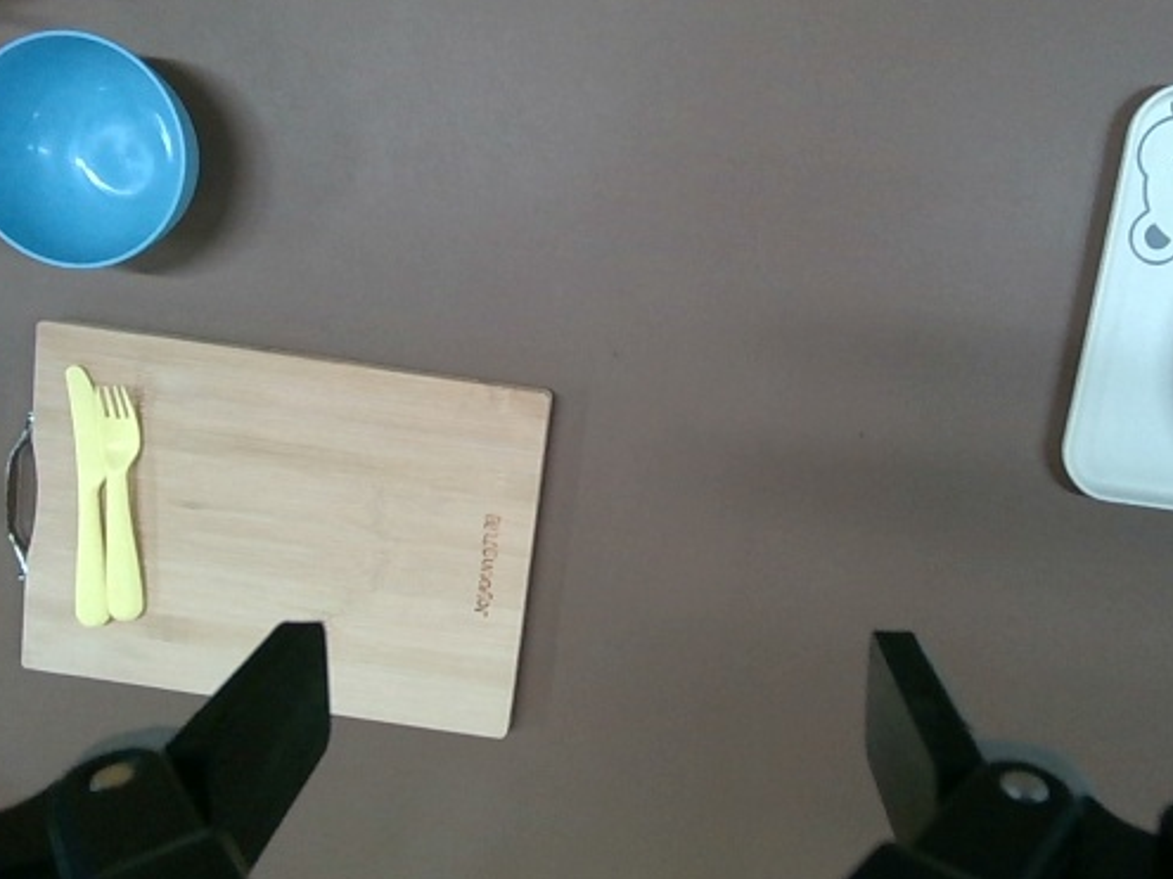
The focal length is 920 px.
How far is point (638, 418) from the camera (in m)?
0.596
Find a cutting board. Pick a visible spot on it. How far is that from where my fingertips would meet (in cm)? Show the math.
Where the fingertips would meet: pixel (599, 682), depth ~ 16.4 cm
Cutting board: pixel (356, 501), depth ~ 59.2 cm
Forward = object depth - fingertip depth = 59.2 - 16.4 = 42.8 cm
Right of the fingertips ~ -18.3 cm
Down from the fingertips ~ 4.5 cm
Straight-line distance = sqrt(forward**2 + right**2 + down**2) = sqrt(42.8**2 + (-18.3)**2 + 4.5**2) = 46.8 cm
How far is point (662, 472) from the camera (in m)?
0.600
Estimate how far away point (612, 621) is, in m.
0.614
